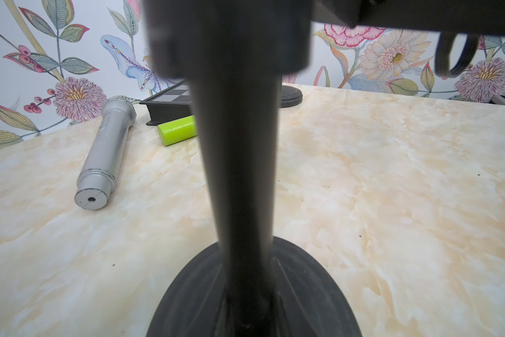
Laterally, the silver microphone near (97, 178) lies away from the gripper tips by 15.2 centimeters left.
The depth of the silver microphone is 18.7 centimeters.
